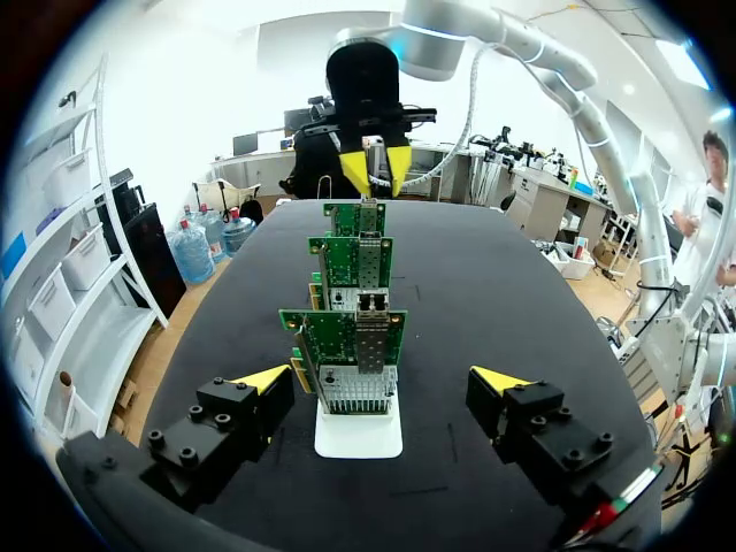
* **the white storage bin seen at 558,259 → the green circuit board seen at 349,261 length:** 2.10 m
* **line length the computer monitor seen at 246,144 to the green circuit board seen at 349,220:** 2.66 m
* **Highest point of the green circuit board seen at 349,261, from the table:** 0.15 m
